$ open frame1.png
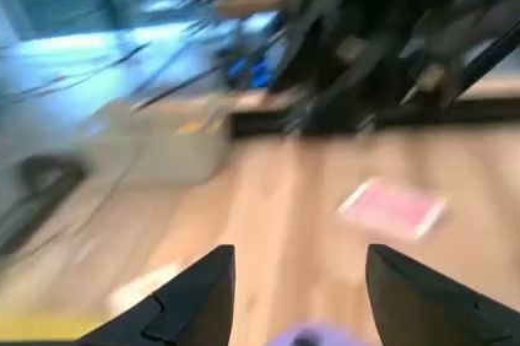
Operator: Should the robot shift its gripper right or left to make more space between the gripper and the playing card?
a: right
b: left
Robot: b: left
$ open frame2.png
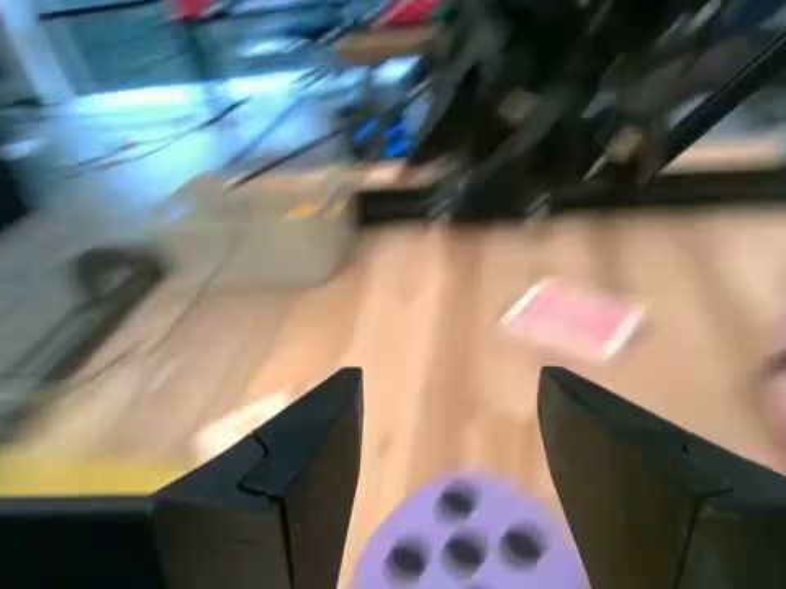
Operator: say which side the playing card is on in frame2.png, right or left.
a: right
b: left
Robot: a: right
